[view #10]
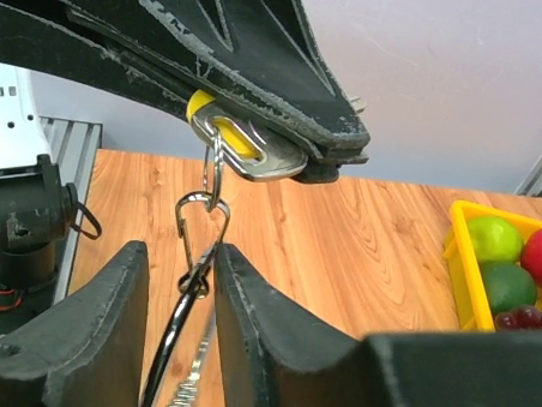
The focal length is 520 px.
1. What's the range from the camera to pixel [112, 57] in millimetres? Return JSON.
{"result_mm": 123}
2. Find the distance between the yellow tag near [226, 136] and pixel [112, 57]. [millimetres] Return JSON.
{"result_mm": 37}
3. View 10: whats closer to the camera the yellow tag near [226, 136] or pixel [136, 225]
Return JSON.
{"result": "yellow tag near [226, 136]"}
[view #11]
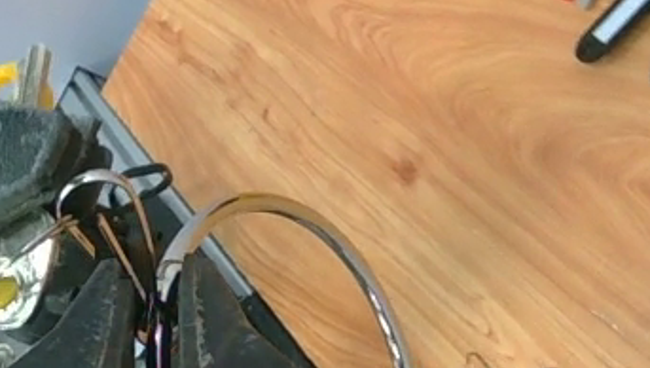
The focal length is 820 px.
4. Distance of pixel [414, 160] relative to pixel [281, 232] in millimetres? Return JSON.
{"result_mm": 100}
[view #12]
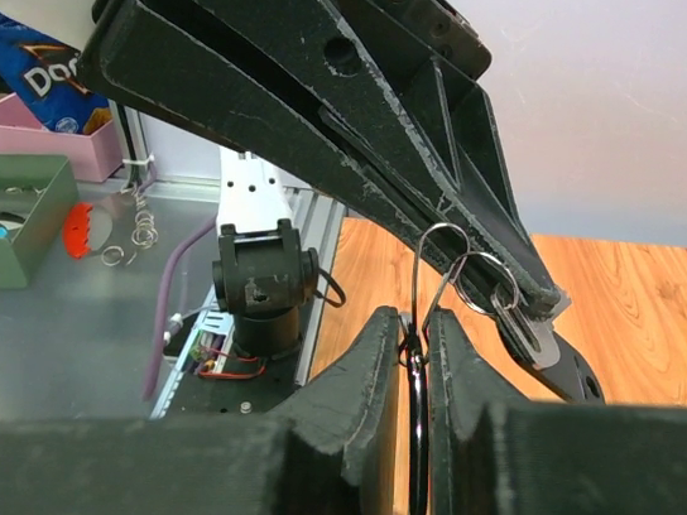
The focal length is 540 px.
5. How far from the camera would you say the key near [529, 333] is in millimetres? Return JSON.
{"result_mm": 132}
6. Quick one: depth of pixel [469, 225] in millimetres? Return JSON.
{"result_mm": 132}
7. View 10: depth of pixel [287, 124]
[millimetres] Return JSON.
{"result_mm": 115}
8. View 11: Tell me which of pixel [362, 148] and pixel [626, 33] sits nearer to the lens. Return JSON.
{"result": "pixel [626, 33]"}
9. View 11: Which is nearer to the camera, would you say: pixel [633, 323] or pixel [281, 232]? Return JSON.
{"result": "pixel [633, 323]"}
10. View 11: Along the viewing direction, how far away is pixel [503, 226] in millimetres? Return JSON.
{"result_mm": 409}
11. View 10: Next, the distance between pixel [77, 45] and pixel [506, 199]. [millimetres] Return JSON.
{"result_mm": 849}
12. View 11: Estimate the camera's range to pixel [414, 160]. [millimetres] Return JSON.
{"result_mm": 455}
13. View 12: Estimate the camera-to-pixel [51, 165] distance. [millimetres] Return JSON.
{"result_mm": 750}
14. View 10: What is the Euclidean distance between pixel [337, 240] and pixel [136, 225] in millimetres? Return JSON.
{"result_mm": 260}
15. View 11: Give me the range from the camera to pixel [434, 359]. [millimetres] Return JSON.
{"result_mm": 413}
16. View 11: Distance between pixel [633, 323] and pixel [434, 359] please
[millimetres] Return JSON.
{"result_mm": 93}
